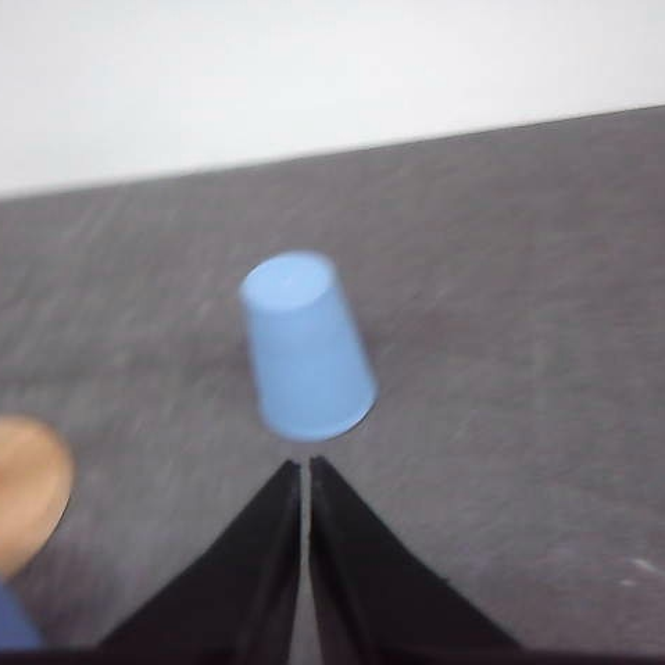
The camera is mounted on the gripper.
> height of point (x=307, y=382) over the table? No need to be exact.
2 inches
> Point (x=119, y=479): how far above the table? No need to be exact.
0 inches
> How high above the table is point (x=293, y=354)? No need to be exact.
3 inches
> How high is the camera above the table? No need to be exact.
13 inches
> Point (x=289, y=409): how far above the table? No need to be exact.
1 inch
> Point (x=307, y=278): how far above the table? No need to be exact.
4 inches
